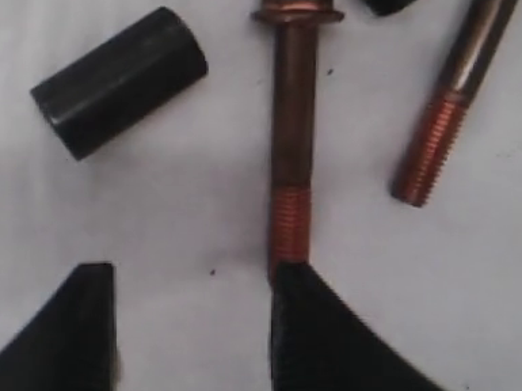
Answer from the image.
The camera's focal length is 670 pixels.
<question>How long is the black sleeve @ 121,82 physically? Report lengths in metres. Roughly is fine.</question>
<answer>Around 0.04 metres.</answer>
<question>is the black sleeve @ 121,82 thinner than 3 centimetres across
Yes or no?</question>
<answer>Yes.</answer>
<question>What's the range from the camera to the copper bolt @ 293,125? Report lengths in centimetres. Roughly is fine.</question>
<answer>Around 15 centimetres.</answer>
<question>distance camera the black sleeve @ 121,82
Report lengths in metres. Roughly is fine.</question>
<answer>Around 0.14 metres.</answer>
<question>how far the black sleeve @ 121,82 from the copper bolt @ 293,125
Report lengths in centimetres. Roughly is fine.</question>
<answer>Around 4 centimetres.</answer>
